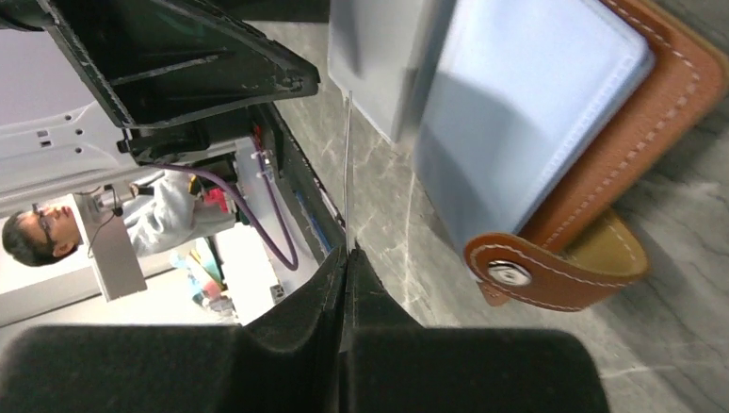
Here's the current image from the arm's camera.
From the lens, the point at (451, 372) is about 3.1 centimeters away.
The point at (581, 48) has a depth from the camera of 8.5 centimeters.
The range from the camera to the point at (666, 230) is 9.5 centimeters.
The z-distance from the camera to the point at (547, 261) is 8.5 centimeters.
